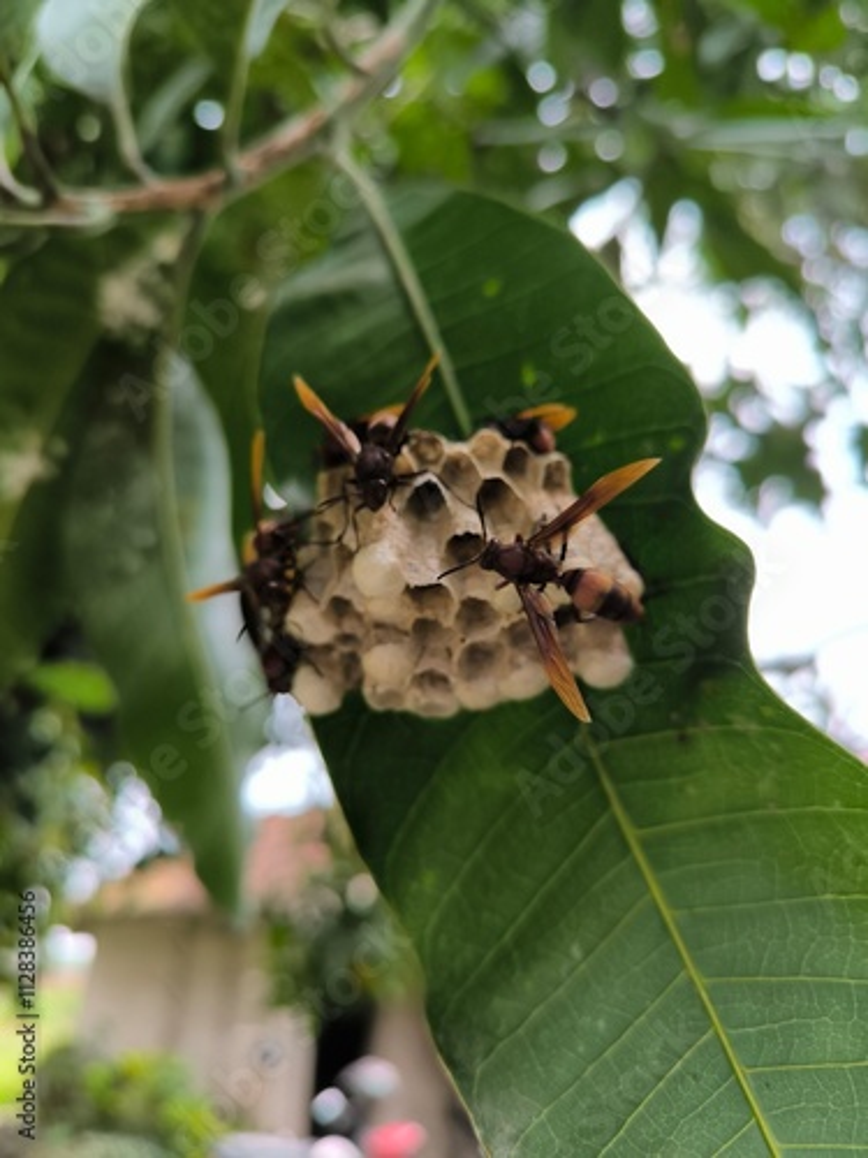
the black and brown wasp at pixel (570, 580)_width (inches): 1.0
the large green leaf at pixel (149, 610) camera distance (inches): 13.7
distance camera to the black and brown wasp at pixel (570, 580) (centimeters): 21.9
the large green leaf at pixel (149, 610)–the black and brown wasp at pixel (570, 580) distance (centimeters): 14.5
